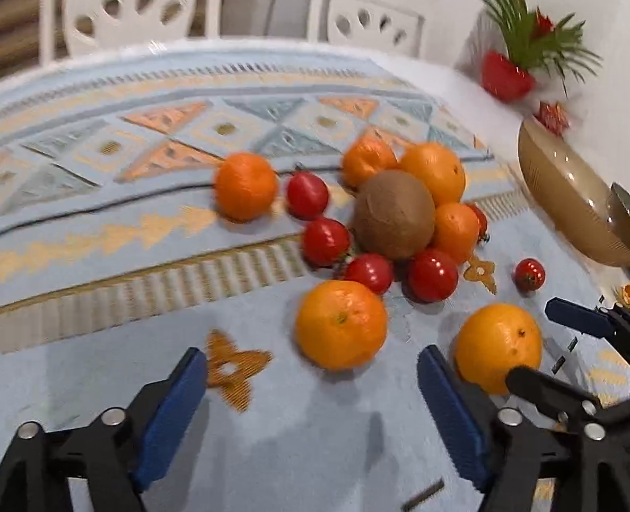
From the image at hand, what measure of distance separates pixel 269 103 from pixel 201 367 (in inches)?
10.54

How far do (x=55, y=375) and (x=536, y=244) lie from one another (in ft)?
1.322

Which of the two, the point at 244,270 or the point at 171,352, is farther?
the point at 244,270

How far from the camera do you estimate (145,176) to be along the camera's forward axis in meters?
0.205

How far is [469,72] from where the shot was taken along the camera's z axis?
760 mm

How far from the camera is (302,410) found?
0.144 meters

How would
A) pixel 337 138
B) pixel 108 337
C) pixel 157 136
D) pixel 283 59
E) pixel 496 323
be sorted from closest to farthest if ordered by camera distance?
pixel 108 337 < pixel 496 323 < pixel 157 136 < pixel 337 138 < pixel 283 59

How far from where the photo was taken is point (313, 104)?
31.6 centimetres

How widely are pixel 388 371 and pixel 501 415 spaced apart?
101 millimetres

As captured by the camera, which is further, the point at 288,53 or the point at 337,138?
the point at 288,53

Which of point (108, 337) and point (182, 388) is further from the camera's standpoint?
point (108, 337)

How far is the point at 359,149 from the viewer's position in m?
0.234

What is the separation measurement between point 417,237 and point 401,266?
0.031 metres

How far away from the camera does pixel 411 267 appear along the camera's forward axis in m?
0.194

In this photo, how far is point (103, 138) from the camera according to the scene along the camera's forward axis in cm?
21.6

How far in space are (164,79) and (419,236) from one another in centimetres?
29.8

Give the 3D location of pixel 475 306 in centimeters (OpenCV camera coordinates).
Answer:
(11.5, 3.5, 21.3)

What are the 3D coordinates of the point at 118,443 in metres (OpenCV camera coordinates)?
(-0.048, 0.045, 0.060)

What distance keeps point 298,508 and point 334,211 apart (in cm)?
18.7

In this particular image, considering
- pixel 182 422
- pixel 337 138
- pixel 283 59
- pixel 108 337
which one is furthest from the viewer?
pixel 283 59

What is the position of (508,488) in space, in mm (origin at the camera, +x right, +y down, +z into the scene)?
(40, 47, 46)

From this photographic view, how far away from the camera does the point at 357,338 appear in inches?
5.62

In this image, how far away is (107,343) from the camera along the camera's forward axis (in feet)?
0.442
